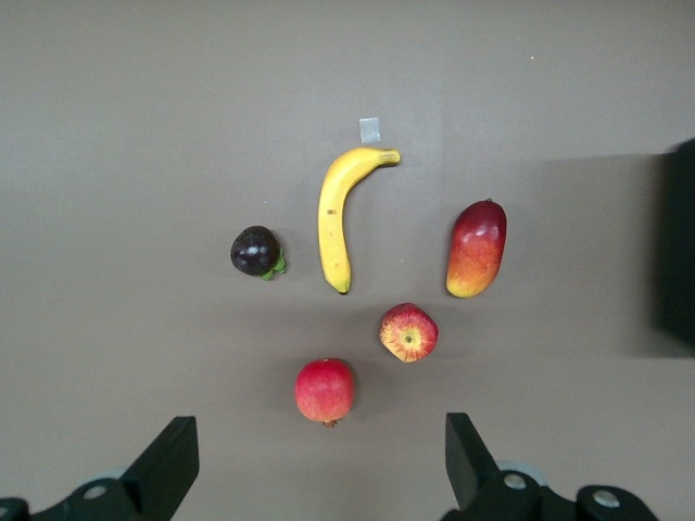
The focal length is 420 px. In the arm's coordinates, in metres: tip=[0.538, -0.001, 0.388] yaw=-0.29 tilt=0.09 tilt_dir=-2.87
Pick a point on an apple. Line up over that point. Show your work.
Apple: pixel (408, 333)
Going straight down, the gripper lands at: (365, 272)
Error right in the picture ≈ 0.054 m
Error up in the picture ≈ -0.065 m
Picture right, in the arm's axes = (cos(yaw), sin(yaw)) = (cos(-0.29), sin(-0.29)) = (0.958, -0.286)
Picture up, in the arm's axes = (-sin(yaw), cos(yaw)) = (0.286, 0.958)
Move = error right × picture right + error up × picture up = 0.054 × (0.958, -0.286) + (-0.065) × (0.286, 0.958) = (0.033, -0.078) m
Target = tip + move = (0.538, -0.001) + (0.033, -0.078) = (0.571, -0.079) m
Distance to move = √(0.033² + (-0.078)²) = 0.085 m
Lined up already (within 0.02 m)? 0.085 ≥ 0.02, so no
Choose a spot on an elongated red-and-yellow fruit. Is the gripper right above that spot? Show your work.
Elongated red-and-yellow fruit: pixel (479, 236)
Going straight down, the gripper lands at: (365, 272)
Error right in the picture ≈ 0.134 m
Error up in the picture ≈ 0.050 m
Picture right, in the arm's axes = (cos(yaw), sin(yaw)) = (cos(-0.29), sin(-0.29)) = (0.958, -0.286)
Picture up, in the arm's axes = (-sin(yaw), cos(yaw)) = (0.286, 0.958)
Move = error right × picture right + error up × picture up = 0.134 × (0.958, -0.286) + 0.050 × (0.286, 0.958) = (0.143, 0.010) m
Target = tip + move = (0.538, -0.001) + (0.143, 0.010) = (0.681, 0.009) m
Distance to move = √(0.143² + 0.010²) = 0.143 m
Lined up (within 0.02 m)? 0.143 ≥ 0.02, so no
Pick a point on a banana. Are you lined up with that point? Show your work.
Banana: pixel (361, 162)
Going straight down, the gripper lands at: (365, 272)
Error right in the picture ≈ -0.002 m
Error up in the picture ≈ 0.138 m
Picture right, in the arm's axes = (cos(yaw), sin(yaw)) = (cos(-0.29), sin(-0.29)) = (0.958, -0.286)
Picture up, in the arm's axes = (-sin(yaw), cos(yaw)) = (0.286, 0.958)
Move = error right × picture right + error up × picture up = -0.002 × (0.958, -0.286) + 0.138 × (0.286, 0.958) = (0.038, 0.133) m
Target = tip + move = (0.538, -0.001) + (0.038, 0.133) = (0.576, 0.132) m
Distance to move = √(0.038² + 0.133²) = 0.138 m
Lined up (within 0.02 m)? 0.138 ≥ 0.02, so no
